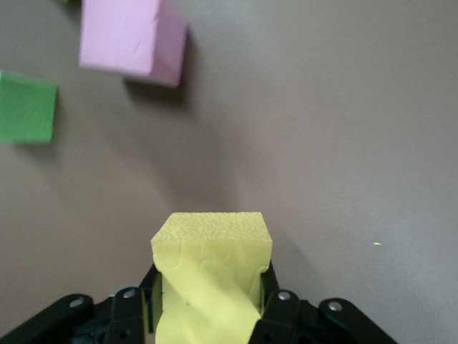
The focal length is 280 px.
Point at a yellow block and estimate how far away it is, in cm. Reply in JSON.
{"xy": [212, 256], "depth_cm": 13.3}
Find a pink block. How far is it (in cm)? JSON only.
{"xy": [134, 39], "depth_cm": 20.9}
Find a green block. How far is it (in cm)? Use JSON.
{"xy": [27, 98], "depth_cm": 26.6}
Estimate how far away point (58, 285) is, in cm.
33.2
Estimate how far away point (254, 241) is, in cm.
13.4
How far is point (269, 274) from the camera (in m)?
0.136
